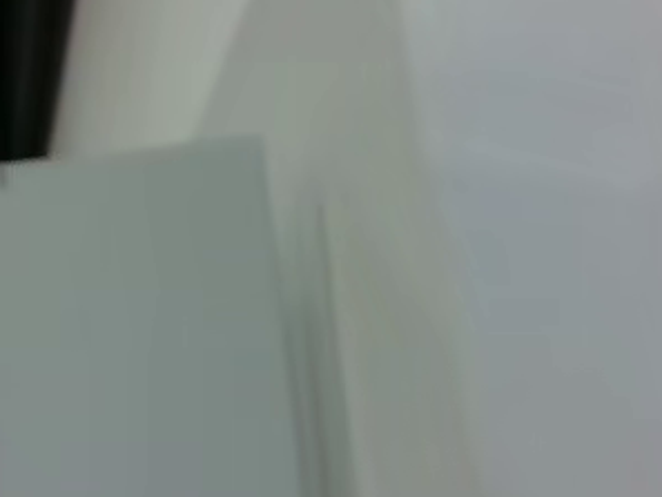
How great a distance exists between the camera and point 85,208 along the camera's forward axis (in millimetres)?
1564

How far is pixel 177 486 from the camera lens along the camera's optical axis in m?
1.469

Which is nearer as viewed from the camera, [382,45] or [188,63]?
[382,45]

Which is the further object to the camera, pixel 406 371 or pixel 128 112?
pixel 128 112

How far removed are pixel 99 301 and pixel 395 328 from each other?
1.412 feet

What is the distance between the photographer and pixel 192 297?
152.9 centimetres

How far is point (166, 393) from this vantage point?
1.498 m

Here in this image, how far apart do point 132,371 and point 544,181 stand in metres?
0.707

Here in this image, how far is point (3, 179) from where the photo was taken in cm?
157.6

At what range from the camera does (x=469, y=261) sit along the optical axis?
3.500 ft

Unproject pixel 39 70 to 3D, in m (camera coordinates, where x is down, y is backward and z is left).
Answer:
(-0.555, -4.164, 0.905)

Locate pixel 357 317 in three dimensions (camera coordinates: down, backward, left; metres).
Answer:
(0.070, -1.369, -0.027)

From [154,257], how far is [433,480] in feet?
1.688

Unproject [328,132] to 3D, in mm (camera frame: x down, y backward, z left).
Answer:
(-123, -1442, 3)

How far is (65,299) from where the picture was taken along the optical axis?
60.28 inches

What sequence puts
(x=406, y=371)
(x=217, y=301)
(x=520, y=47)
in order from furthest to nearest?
(x=217, y=301)
(x=406, y=371)
(x=520, y=47)

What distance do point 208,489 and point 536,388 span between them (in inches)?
23.94

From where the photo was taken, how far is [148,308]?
1527mm

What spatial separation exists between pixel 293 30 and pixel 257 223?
8.96 inches

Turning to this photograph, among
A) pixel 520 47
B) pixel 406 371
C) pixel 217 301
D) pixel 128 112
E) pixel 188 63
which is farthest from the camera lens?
pixel 128 112

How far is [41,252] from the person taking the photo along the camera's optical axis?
1.548 m

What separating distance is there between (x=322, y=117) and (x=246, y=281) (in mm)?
209
